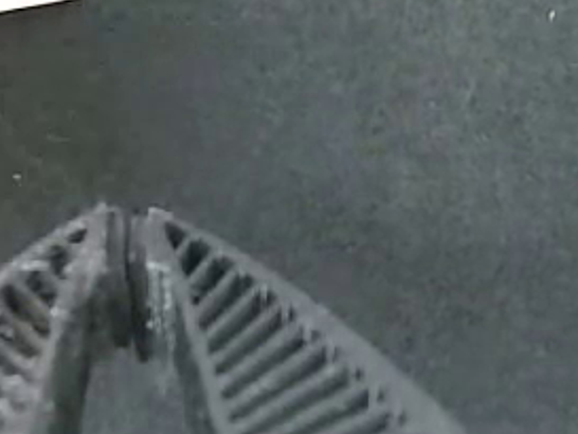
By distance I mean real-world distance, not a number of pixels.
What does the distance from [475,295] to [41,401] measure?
10.5 centimetres

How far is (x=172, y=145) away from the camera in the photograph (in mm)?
180

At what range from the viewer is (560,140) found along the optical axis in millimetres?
196

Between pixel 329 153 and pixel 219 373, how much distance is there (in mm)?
85

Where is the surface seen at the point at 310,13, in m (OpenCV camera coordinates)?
(0.004, -0.041, 0.192)

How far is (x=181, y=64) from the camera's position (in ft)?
0.605

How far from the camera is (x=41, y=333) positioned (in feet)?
0.363

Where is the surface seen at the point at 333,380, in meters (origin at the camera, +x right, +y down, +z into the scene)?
(0.004, 0.017, 0.103)

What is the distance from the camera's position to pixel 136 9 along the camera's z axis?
185 millimetres

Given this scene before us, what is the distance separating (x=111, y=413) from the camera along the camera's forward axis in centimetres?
16.6

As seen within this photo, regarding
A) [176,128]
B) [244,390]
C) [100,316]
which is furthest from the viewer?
[176,128]

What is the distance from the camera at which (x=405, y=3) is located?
19.7 centimetres

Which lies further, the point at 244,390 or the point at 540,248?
the point at 540,248

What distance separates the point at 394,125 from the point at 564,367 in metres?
0.053

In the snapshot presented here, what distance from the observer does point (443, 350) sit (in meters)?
0.180

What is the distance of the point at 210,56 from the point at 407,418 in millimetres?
106

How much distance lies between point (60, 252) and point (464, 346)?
0.085 metres

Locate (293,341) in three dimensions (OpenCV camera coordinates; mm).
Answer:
(0, 14, 109)

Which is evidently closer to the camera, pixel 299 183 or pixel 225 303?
pixel 225 303

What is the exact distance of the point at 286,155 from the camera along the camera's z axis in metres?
0.184

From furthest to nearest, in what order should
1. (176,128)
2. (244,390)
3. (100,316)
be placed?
(176,128) > (100,316) > (244,390)

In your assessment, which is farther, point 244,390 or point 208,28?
point 208,28

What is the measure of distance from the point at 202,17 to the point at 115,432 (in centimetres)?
8.0
